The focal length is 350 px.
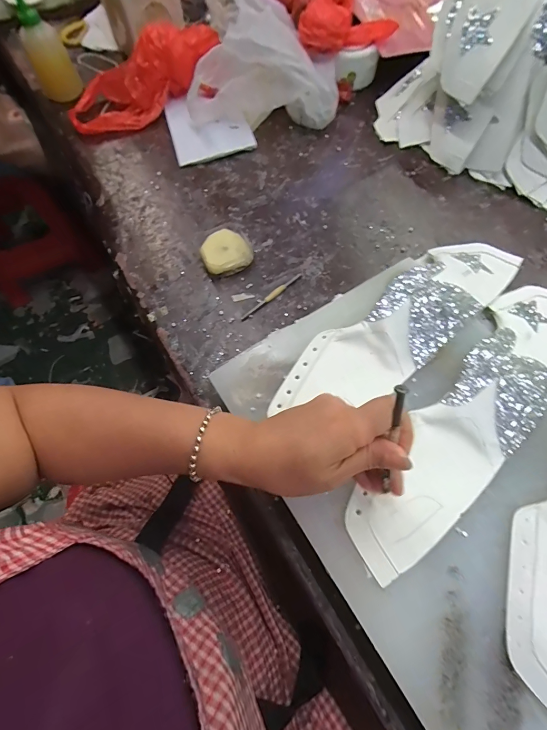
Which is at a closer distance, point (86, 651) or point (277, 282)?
point (86, 651)

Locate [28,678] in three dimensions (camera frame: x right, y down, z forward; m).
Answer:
(-0.115, 0.147, 0.166)

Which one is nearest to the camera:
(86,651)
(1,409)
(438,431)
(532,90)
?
(86,651)

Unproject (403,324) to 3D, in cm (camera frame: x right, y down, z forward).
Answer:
(12.8, -4.0, 34.8)

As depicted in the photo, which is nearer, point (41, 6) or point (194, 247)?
point (194, 247)

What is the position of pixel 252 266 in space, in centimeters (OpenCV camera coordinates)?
(-2.8, -13.0, 47.0)

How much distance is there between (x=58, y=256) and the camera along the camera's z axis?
4.159 ft

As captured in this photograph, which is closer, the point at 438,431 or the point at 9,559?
the point at 9,559

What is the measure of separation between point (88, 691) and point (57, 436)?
158 millimetres

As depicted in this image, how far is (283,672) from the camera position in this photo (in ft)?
1.281

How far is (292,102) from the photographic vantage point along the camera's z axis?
569 mm

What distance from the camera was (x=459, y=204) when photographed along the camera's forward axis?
1.677 feet

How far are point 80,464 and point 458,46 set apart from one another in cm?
66.1

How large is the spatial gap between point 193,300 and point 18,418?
240 millimetres

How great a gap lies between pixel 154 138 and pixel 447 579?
0.721 m

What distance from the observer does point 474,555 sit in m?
0.284

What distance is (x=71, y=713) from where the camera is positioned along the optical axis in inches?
6.73

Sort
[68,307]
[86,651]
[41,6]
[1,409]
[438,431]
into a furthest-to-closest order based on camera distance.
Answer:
[68,307] → [41,6] → [438,431] → [1,409] → [86,651]

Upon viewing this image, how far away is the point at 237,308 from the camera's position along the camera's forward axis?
17.43 inches

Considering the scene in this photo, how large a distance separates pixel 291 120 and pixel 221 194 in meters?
0.191

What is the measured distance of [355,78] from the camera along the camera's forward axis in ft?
2.000

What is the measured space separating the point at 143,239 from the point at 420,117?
18.21 inches

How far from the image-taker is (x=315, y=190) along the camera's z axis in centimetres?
53.1
